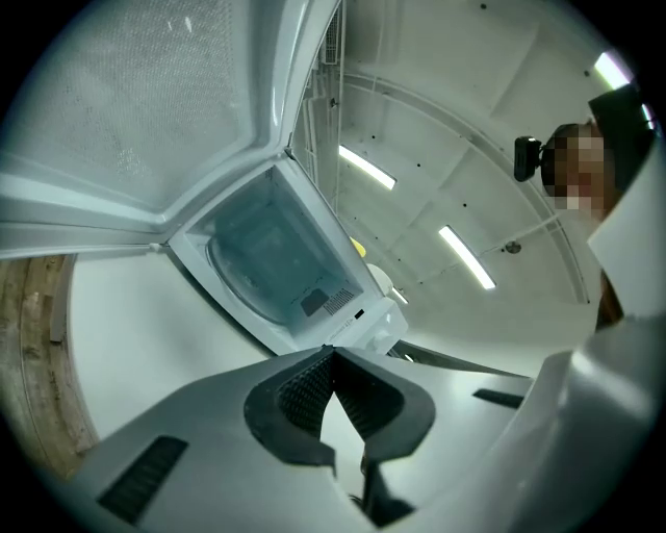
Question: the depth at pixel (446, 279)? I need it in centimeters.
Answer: Pixel (446, 279) sits about 323.0 centimeters away.

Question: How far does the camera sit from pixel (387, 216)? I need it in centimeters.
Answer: Roughly 358.0 centimeters.

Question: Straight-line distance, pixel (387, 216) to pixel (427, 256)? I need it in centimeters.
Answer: Somewhere around 135.5 centimeters.

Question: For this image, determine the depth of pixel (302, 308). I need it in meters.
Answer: Roughly 0.397 meters.

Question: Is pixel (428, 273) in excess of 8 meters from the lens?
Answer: No

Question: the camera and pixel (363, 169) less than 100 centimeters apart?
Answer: No

